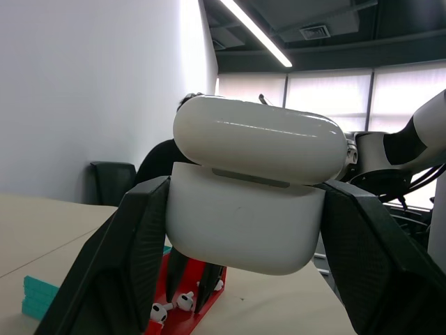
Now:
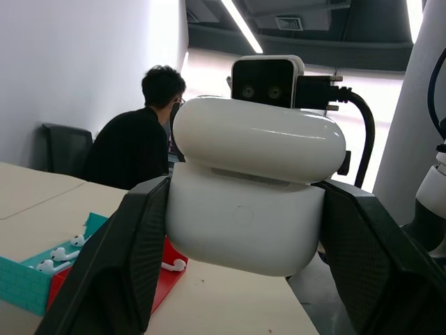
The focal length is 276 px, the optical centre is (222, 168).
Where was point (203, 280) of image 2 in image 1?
[243, 298]
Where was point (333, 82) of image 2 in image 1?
moved
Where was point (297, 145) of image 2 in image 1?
moved
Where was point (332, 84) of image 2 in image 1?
moved
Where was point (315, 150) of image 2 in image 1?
moved
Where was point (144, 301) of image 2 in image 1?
on the gripper
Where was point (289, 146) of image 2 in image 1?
moved
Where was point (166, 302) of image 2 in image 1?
[202, 323]
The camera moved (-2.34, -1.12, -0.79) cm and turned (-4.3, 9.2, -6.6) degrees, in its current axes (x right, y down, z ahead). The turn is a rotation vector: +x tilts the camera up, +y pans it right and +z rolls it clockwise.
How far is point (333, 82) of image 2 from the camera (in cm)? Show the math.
Match in image 1: it moved, so can't triangulate
Estimated depth ~ 16.7 cm
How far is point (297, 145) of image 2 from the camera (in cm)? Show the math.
Match in image 1: it moved, so can't triangulate
Estimated depth ~ 7.7 cm
